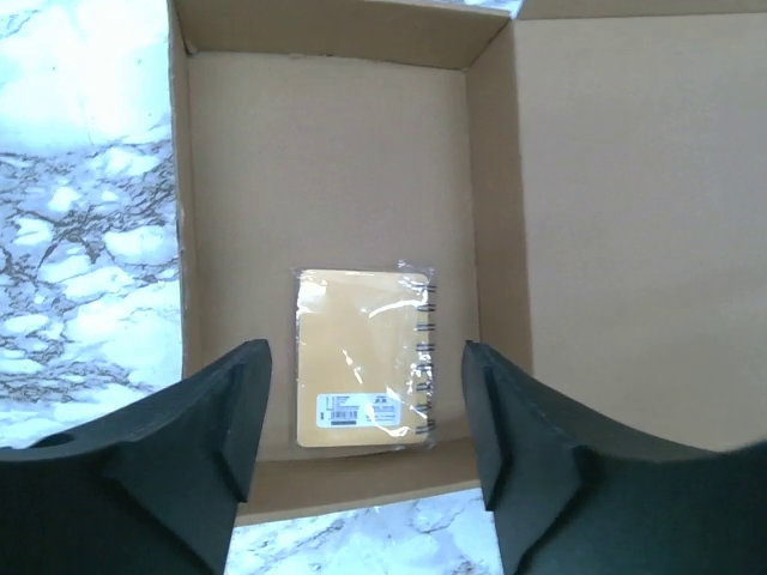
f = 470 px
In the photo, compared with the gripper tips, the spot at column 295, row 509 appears lower.
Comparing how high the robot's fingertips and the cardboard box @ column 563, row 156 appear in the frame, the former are lower.
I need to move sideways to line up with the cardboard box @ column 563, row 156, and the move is 10.6 cm right.
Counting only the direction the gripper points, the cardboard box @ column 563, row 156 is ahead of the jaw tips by 14.6 cm.
